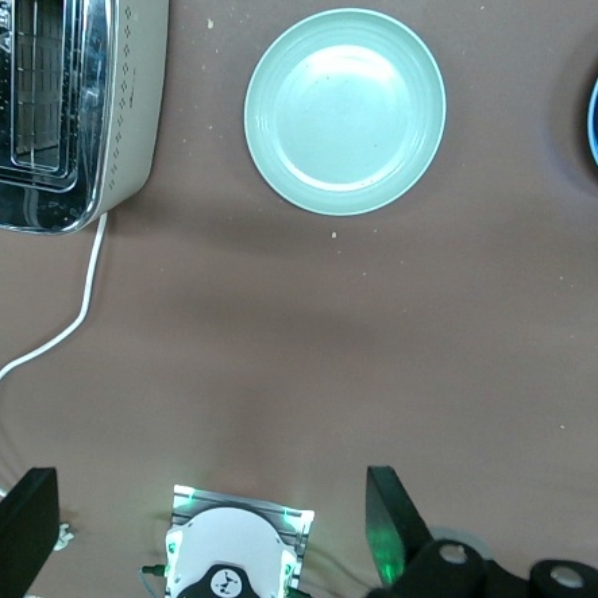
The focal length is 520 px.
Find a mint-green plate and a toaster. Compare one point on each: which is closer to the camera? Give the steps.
Mint-green plate: pixel (346, 99), depth: about 53.0 cm
Toaster: pixel (78, 14), depth: about 35.9 cm
Comparison: 35.9 < 53.0
Closer to the camera: toaster
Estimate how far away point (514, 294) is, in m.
0.591
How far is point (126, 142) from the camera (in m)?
0.446
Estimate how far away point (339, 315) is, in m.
0.617
